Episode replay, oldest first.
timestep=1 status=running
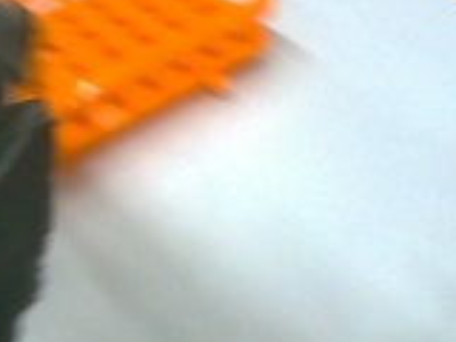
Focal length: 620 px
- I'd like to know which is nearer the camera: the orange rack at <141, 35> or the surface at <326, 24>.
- The orange rack at <141, 35>.
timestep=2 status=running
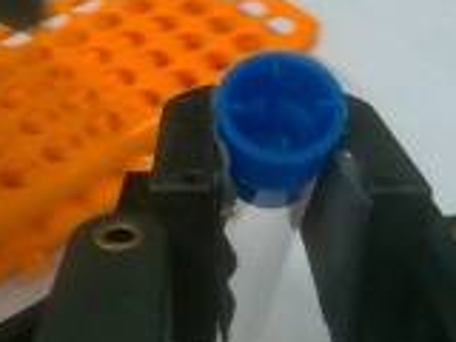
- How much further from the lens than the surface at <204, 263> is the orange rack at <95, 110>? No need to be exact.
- 9 in.
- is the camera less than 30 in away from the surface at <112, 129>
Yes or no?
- Yes.
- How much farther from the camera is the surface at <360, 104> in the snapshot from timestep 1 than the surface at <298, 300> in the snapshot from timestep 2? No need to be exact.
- 3 in.
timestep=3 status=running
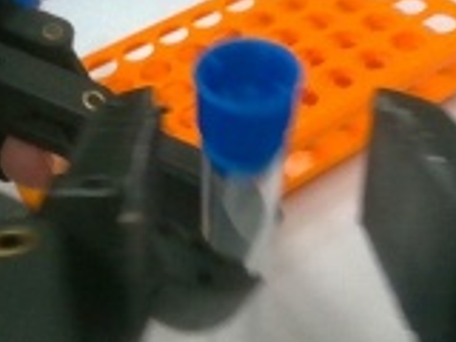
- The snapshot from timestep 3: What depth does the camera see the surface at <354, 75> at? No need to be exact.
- 12 in.
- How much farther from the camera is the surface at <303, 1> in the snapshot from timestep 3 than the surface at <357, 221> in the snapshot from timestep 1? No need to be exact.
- 2 in.
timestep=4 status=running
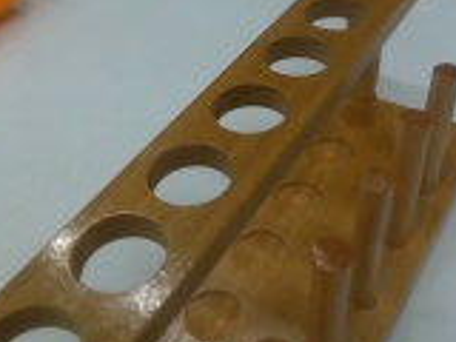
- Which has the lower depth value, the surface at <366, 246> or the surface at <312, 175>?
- The surface at <366, 246>.
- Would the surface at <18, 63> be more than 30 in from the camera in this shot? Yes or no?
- No.
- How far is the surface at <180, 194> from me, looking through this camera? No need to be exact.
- 11 in.
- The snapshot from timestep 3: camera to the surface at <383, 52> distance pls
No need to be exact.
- 12 in.
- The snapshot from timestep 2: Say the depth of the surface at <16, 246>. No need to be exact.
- 11 in.
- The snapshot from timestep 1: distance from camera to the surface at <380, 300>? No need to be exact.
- 11 in.
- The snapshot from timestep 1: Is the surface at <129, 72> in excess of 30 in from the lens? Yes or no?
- No.
